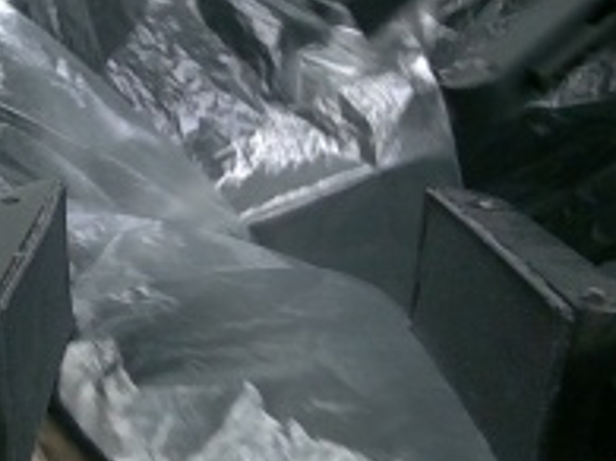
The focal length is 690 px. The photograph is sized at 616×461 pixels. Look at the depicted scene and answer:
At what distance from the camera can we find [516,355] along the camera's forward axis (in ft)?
0.262

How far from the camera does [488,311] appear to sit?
0.085m

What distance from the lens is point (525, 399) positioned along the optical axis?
0.079 metres

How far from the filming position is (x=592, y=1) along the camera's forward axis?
0.174 m

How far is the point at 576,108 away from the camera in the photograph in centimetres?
25.7

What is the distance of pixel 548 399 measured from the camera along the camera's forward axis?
76 millimetres
